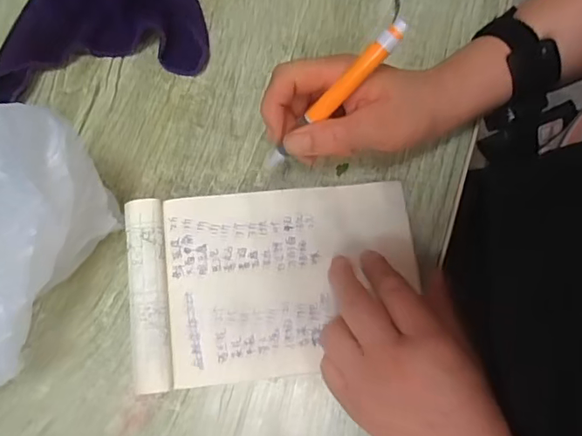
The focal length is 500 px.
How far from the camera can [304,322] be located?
34.6 centimetres

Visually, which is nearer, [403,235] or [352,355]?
[352,355]

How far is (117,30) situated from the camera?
1.338 ft

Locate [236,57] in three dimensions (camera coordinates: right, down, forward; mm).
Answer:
(-45, -132, 408)

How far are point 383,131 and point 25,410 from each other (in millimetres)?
306

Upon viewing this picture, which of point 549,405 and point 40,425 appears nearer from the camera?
point 549,405

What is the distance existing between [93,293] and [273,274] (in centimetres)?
13.2

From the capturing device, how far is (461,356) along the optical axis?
290mm

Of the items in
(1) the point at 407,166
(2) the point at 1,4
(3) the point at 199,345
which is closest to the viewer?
(3) the point at 199,345

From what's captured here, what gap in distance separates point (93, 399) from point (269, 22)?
12.61 inches

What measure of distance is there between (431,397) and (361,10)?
0.999 feet

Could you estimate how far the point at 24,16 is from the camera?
41.2cm

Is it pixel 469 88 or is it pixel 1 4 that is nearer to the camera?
pixel 469 88

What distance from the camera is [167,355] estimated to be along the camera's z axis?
32.6 centimetres

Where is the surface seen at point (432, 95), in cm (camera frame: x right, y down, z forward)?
(9.4, -8.1, 33.3)

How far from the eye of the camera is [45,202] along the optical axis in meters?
0.258

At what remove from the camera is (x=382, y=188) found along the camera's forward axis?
371 mm

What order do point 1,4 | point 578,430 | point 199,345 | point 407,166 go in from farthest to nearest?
point 1,4, point 407,166, point 199,345, point 578,430

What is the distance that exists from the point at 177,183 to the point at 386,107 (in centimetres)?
16.6

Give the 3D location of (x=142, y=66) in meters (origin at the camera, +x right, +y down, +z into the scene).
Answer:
(-0.122, -0.124, 0.407)

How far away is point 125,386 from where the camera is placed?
0.345 meters

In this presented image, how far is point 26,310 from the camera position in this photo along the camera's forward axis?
269mm

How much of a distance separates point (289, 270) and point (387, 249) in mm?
72
